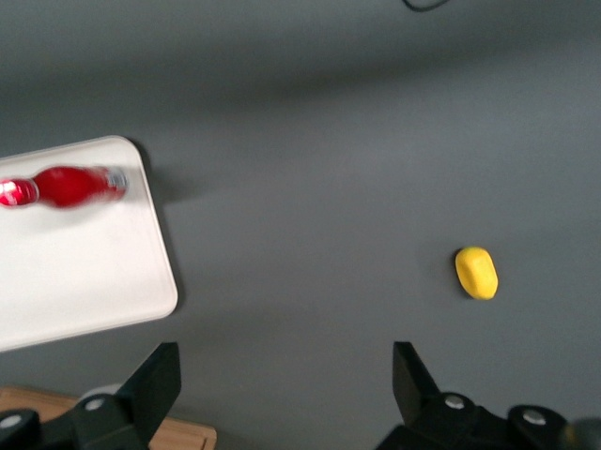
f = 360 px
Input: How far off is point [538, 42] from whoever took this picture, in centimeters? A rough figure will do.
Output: 51 centimeters from the camera.
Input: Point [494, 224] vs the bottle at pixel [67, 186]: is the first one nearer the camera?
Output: nope
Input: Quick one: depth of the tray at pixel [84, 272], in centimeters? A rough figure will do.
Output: Roughly 53 centimeters.
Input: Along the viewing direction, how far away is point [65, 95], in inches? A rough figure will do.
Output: 19 inches or so.
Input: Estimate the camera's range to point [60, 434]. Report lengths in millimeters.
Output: The depth is 93 millimeters.
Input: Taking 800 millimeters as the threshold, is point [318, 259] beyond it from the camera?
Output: nope
